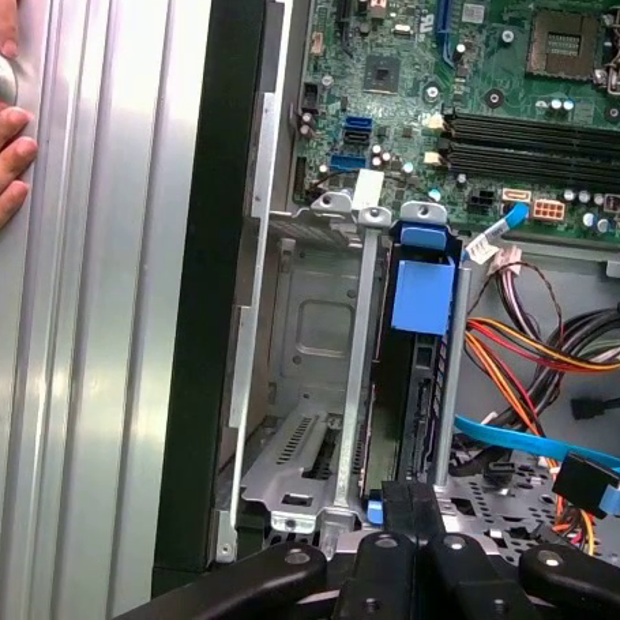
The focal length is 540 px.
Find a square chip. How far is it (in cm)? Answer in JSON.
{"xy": [564, 37], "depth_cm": 33.2}
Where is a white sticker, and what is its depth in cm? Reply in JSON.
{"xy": [369, 180], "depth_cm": 28.2}
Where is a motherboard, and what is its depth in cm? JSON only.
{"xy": [458, 81], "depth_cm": 33.5}
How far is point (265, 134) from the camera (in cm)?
19.1
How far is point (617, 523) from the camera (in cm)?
27.4
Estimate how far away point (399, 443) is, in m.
0.21
